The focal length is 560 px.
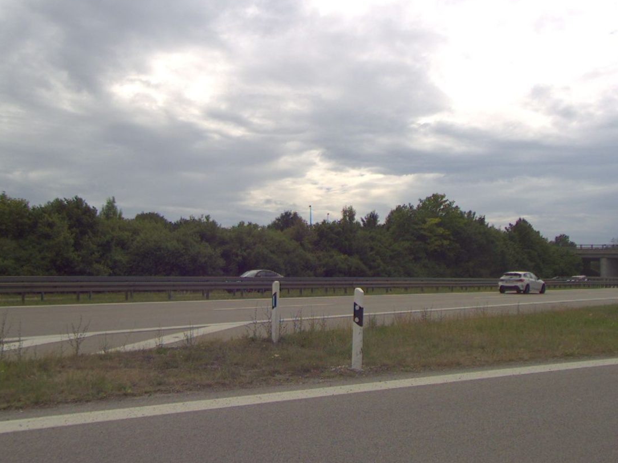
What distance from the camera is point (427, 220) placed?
78.4m

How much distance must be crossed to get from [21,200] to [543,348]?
40.1 metres

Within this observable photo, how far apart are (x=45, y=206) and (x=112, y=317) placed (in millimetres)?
33582

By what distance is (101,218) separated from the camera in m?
45.7

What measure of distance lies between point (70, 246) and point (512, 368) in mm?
37912

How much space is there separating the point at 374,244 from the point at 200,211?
2160cm

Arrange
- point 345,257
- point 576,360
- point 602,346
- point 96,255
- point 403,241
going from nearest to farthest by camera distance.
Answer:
point 576,360 < point 602,346 < point 96,255 < point 345,257 < point 403,241

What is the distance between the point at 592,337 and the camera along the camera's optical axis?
11720mm

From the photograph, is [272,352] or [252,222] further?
[252,222]

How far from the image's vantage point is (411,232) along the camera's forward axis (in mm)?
76809

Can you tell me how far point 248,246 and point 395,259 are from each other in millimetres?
23947

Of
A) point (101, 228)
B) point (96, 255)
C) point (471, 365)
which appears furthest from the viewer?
point (101, 228)

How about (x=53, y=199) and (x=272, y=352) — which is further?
(x=53, y=199)

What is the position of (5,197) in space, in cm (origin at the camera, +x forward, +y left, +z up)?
(4004, 2285, 248)

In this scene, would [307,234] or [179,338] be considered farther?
[307,234]

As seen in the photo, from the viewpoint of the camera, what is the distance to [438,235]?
262 ft

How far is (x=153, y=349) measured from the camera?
8127 millimetres

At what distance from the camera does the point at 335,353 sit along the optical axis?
8.37m

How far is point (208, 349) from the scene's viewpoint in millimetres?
8379

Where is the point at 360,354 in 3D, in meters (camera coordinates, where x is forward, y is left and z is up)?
(8.67, -0.76, -1.81)

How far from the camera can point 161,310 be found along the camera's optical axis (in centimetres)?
1495

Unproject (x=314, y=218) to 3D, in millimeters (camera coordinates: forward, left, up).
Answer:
(68444, -579, 1405)

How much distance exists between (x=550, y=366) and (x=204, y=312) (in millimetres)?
8619
